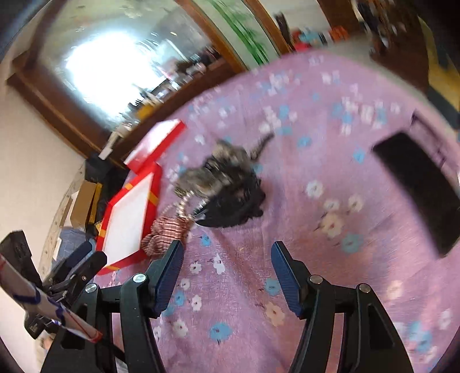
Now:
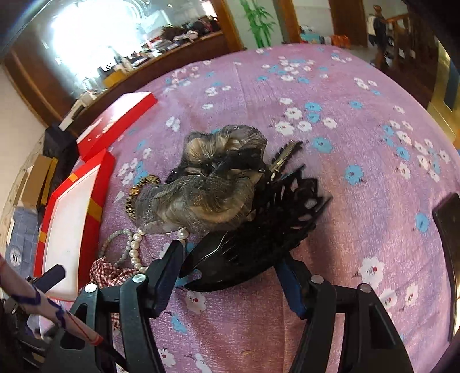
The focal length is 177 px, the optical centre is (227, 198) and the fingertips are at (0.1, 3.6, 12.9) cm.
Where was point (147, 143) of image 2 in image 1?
[184, 154]
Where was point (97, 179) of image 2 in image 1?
[152, 180]
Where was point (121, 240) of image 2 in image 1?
[173, 209]
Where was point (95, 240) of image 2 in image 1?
[154, 217]
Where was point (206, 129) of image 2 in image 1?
[221, 139]
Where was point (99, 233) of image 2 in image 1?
[156, 212]
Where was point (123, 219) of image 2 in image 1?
[173, 198]
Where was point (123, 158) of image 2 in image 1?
[169, 166]
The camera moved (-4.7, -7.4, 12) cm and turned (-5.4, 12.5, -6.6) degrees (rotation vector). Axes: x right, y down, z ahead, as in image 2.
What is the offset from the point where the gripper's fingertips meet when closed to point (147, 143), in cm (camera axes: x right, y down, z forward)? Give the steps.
Same point in image 1: (184, 154)
Lens distortion: too large to triangulate
Depth ≈ 27.1 cm
Right of the camera ≈ -13.6 cm
Down from the camera ≈ -9.5 cm
From the fingertips = (right, down, depth) - fingertips = (-13.6, -9.5, 27.1) - (0.1, 3.6, 12.9) = (-13.7, -13.1, 14.2) cm
Between the fingers? no
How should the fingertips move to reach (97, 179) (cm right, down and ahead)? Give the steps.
Same point in image 1: (152, 180)
Lens distortion: large, but it mostly cancels out here
Without the rotation = (152, 180) rotated by (5.4, -12.5, 6.6) degrees = (103, 147)
Shift in y = 147 - 179 = -32 px
Pixels from centre = 147 - 198 = -51 px
Depth = (focal length · move down - pixels from centre · move ahead) / shift = (177 · (-7.4) - (-51) · 12) / (-32) = (-1309.8 - (-612)) / (-32) = -697.8 / (-32) = 21.8 cm
Right of the camera ≈ -20.1 cm
Down from the camera ≈ -3.0 cm
From the fingertips = (right, down, depth) - fingertips = (-20.1, -3.0, 21.8) - (0.1, 3.6, 12.9) = (-20.2, -6.6, 8.9) cm
Between the fingers? no
